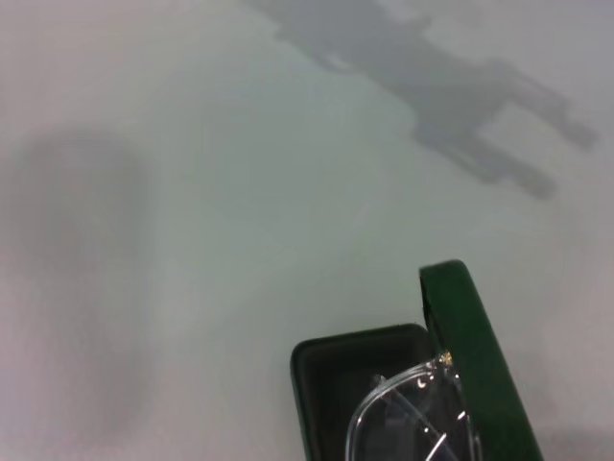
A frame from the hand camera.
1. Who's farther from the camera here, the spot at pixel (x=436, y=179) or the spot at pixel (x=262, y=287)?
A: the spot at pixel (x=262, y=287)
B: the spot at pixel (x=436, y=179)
B
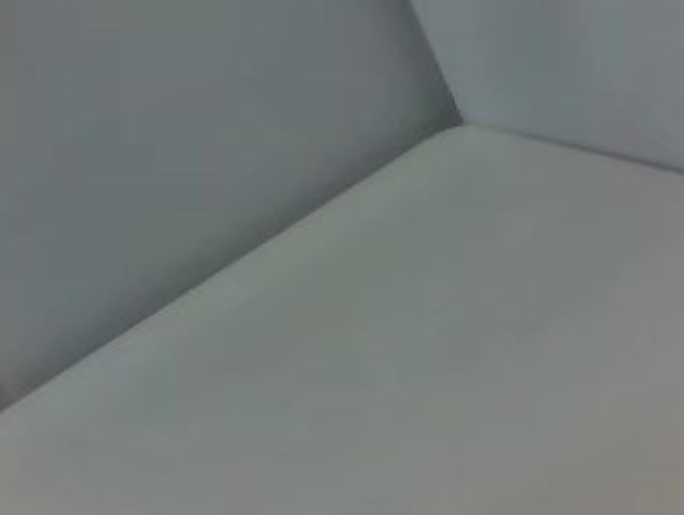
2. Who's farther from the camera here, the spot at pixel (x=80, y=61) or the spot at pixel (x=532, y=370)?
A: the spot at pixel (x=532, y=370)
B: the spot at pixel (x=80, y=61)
B
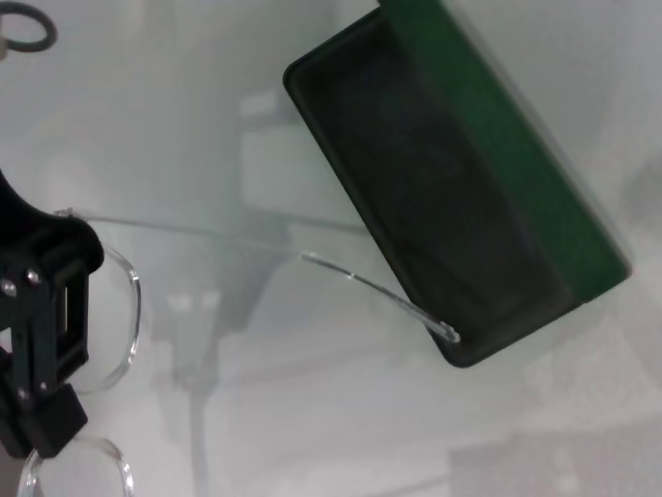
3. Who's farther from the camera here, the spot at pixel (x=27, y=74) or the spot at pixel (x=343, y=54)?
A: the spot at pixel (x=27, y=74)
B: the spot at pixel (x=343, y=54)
A
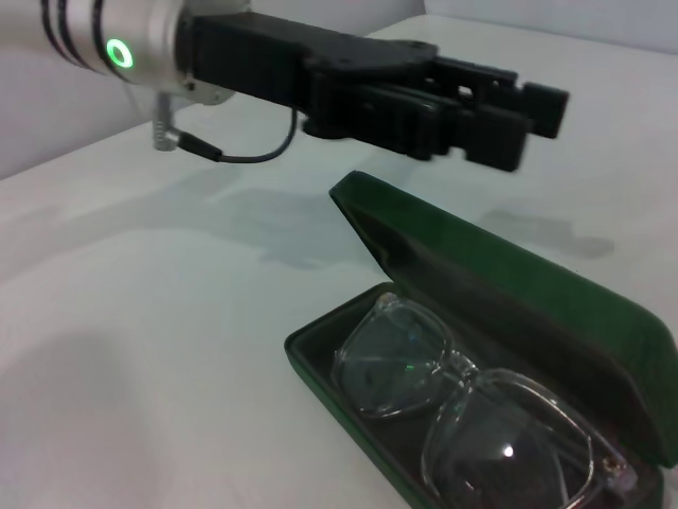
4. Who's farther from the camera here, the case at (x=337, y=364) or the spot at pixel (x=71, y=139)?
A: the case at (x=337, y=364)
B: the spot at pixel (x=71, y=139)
B
